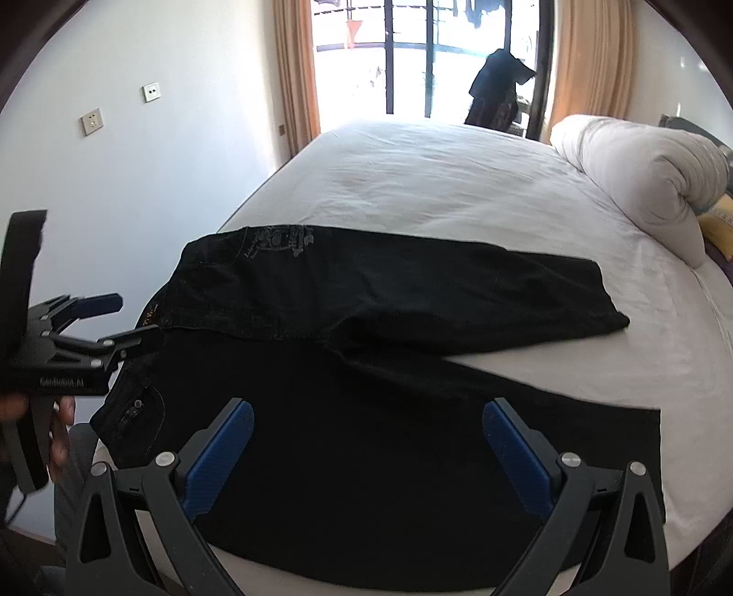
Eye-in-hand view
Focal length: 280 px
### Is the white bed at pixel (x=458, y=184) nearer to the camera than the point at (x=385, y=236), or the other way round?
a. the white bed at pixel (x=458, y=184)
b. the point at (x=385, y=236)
b

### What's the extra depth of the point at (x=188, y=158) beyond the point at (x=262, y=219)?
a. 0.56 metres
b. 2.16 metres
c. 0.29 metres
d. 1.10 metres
a

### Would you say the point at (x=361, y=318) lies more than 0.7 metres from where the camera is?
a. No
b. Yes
a

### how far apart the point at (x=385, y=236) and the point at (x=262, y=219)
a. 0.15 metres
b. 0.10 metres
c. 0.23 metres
c

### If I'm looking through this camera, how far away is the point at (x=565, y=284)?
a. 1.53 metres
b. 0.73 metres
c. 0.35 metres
c

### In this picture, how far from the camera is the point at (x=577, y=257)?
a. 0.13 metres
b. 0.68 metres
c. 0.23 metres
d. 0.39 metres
d

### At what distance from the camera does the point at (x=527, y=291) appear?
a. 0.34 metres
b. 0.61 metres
a

